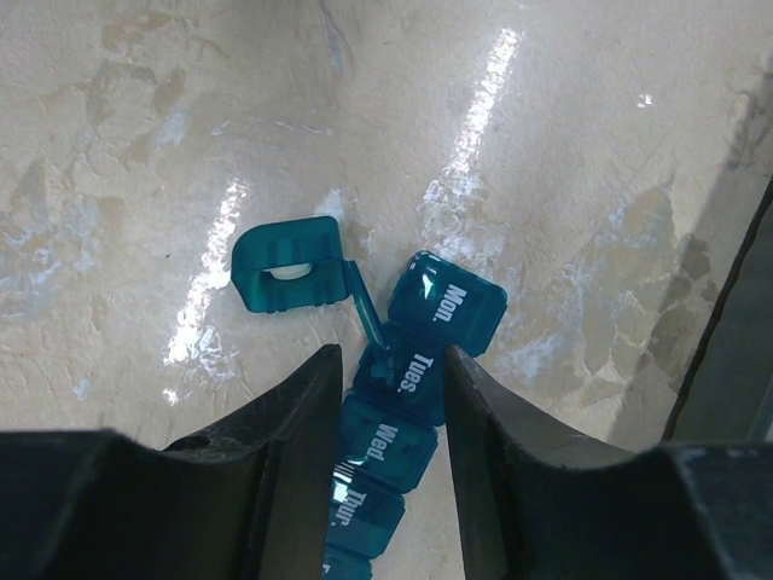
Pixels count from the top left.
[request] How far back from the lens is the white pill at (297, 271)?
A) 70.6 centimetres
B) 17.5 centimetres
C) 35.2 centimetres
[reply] B)
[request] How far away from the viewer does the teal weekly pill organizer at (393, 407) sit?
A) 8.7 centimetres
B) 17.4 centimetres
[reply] B)
